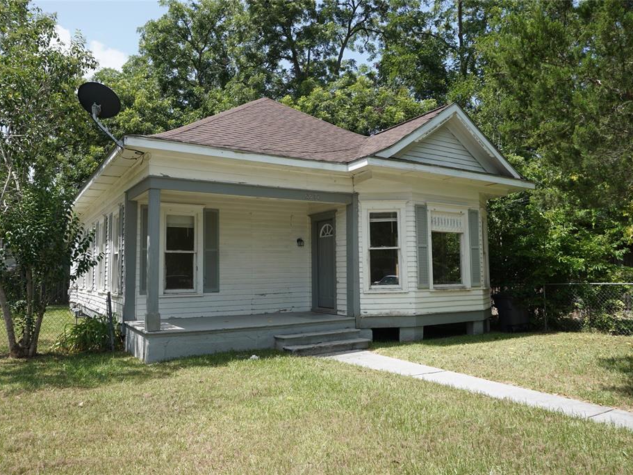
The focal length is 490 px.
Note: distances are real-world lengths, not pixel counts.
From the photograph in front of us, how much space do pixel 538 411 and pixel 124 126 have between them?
64.5 ft

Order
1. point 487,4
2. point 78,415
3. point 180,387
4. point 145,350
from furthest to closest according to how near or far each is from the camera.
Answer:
point 487,4
point 145,350
point 180,387
point 78,415

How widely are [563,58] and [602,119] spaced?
38.6 inches

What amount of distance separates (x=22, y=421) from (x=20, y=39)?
7.73m

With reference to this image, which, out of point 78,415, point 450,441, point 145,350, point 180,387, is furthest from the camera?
point 145,350

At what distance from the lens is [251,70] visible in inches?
994

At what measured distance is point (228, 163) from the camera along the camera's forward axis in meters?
8.51

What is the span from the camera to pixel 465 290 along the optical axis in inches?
415

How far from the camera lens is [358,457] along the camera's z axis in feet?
12.4

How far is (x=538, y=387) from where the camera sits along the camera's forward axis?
6010 millimetres

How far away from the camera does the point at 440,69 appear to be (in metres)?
26.6

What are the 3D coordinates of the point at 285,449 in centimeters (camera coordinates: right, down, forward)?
(-25, 171, 394)

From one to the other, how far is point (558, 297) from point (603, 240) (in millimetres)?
2000

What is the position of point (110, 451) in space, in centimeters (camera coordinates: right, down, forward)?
(-167, 172, 394)

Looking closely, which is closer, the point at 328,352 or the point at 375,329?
the point at 328,352

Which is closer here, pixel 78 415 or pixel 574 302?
pixel 78 415

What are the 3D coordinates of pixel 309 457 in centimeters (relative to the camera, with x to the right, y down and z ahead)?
(-5, 170, 377)

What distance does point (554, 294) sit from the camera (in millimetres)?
11545

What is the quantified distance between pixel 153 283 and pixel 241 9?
79.1ft

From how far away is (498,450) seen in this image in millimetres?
3928

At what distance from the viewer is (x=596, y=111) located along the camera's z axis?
5628 mm

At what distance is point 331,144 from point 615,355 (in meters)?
6.61

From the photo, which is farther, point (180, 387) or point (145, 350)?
point (145, 350)
